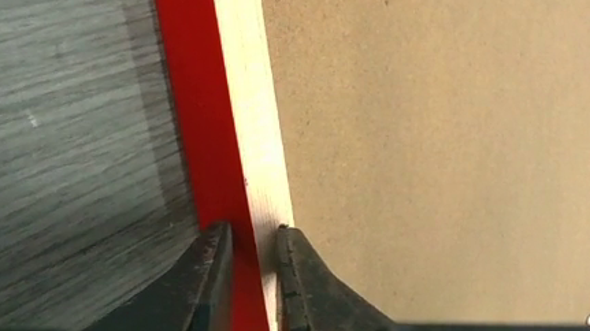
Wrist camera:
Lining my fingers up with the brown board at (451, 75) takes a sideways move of 8 cm to the right.
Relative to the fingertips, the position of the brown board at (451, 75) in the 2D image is higher.
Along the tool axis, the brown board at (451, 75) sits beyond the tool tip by 10 cm.
